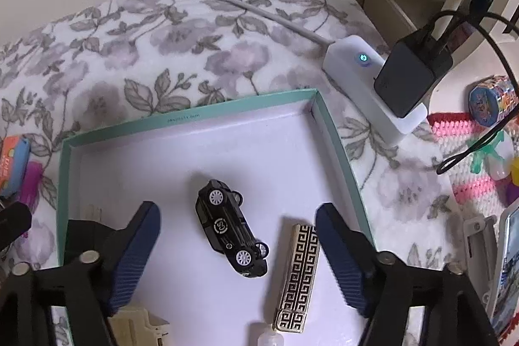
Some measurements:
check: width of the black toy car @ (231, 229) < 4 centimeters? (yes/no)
yes
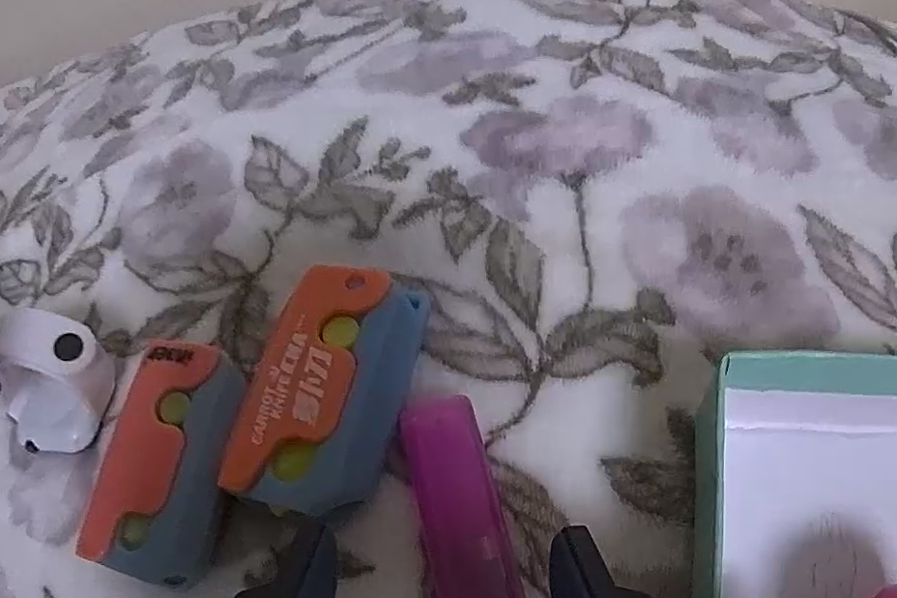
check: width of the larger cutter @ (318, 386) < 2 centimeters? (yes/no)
no
